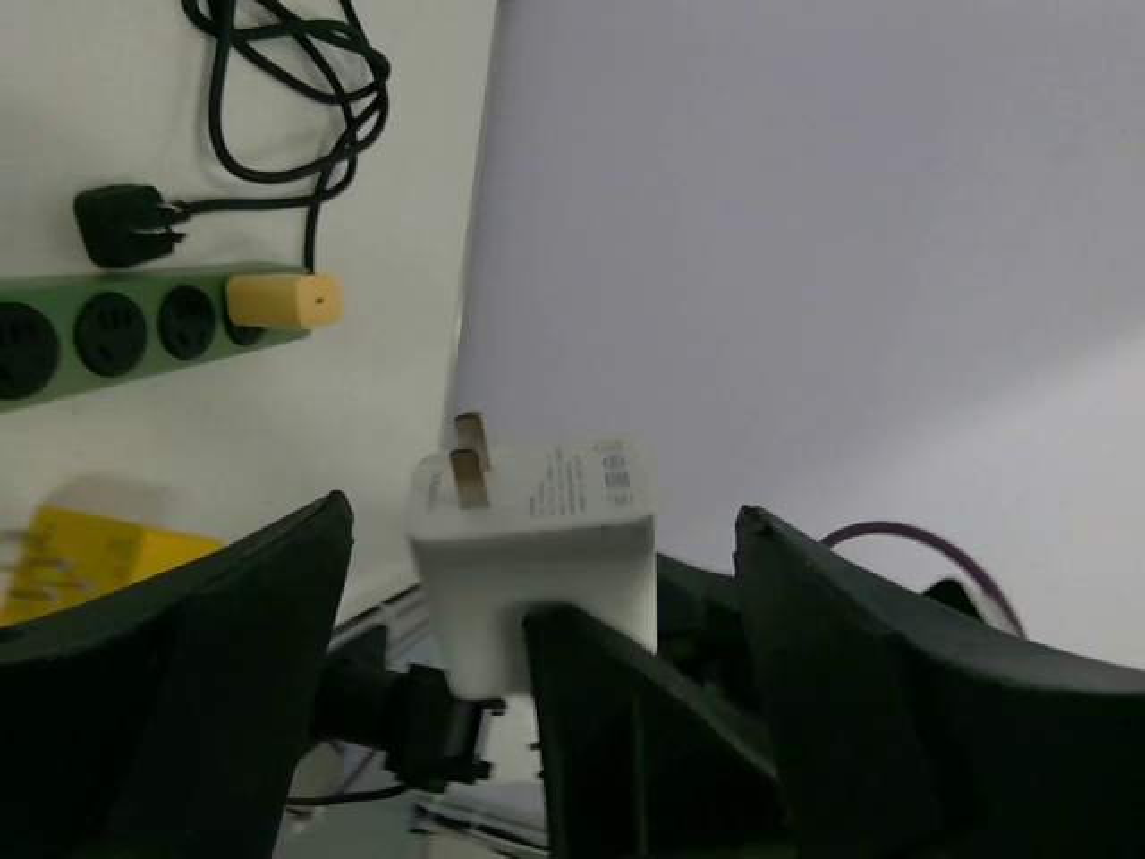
Interpolating halfway from the white plug @ (x=519, y=528) toward the yellow block @ (x=81, y=555), is the new point to the right or left of where you started? Left.
If a scanner swept across the photo starting from its right edge, which would it reach first, the white plug @ (x=519, y=528) or the black plug @ (x=126, y=222)? The white plug.
Hooking the green power strip and towing it rightward across the picture would take it which way, away from the centre or toward the centre? Toward the centre.
Suppose someone insists the yellow block @ (x=81, y=555) is not closer to the camera than the white plug @ (x=519, y=528). Are they wrong or right? Right.
With two side-by-side cameras at this spot, which would have the smaller pixel offset between views: the white plug @ (x=519, y=528) or the black plug @ (x=126, y=222)? The black plug.
